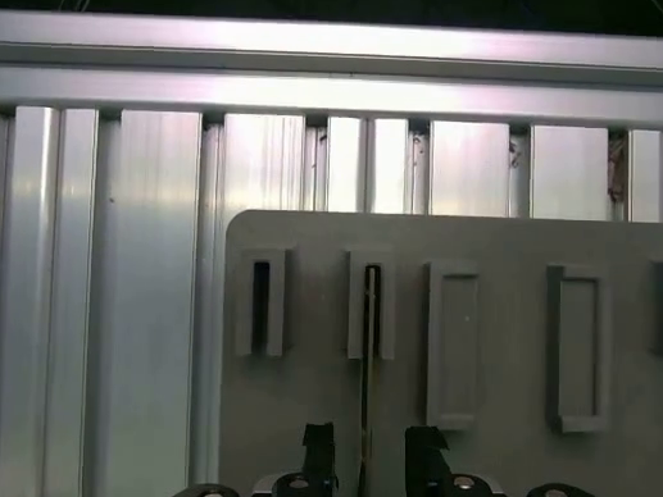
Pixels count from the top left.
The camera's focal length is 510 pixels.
[request] Range to the tray at <512, 358>, in cm? Tell me briefly.
[reply] The camera is 18.5 cm from the tray at <512, 358>.
[request] How far off is the spot at pixel <167, 140> from whoever took this picture, in cm? Tell me briefly.
[reply] I'd estimate 19.6 cm.
[request] The tray at <512, 358> from the spot at pixel <385, 176>, distance, in cm? Tell me briefly.
[reply] Looks like 8.3 cm.
[request] Quick check: how far is the spot at pixel <367, 191> from the spot at pixel <354, 108>, in cm? Tell me briefly.
[reply] That's roughly 3.3 cm.
[request] Say the depth of the spot at pixel <385, 176>. Measure in cm. Tell me briefly.
[reply] The camera is 19.6 cm from the spot at pixel <385, 176>.
[request] What's the camera's distance to the spot at pixel <367, 191>, in cm? Tell me briefly.
[reply] The camera is 19.7 cm from the spot at pixel <367, 191>.
[request] Need depth of the spot at pixel <428, 118> from the camera. Measure in cm. Tell me briefly.
[reply] Around 19.8 cm.
[request] Say the depth of the spot at pixel <354, 108>. Measure in cm. Tell me briefly.
[reply] The depth is 19.7 cm.
